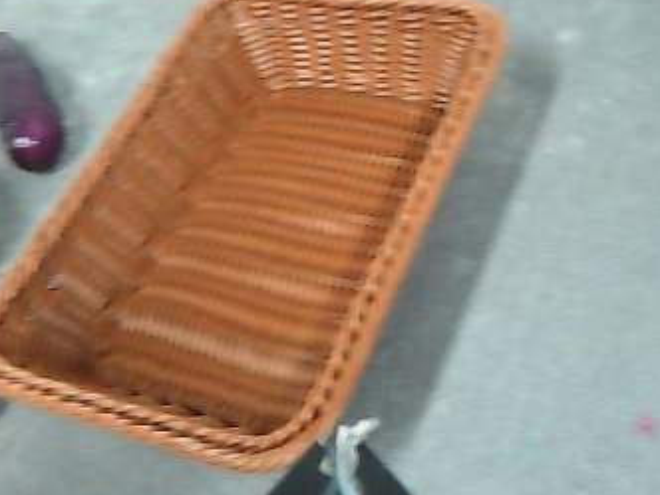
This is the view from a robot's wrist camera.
**For this image, determine the depth of the point at (311, 32). A rough figure will do.**
0.53 m.

**What's the camera's distance to the point at (78, 132)? A rough figure will do.**
0.59 m.

**Looking from the camera, how much further away is the point at (110, 100) than the point at (575, 344)? A rough figure will do.**
0.18 m.

**How far is the point at (539, 323) from me, looking through this camera? A rough figure will do.**
0.43 m.

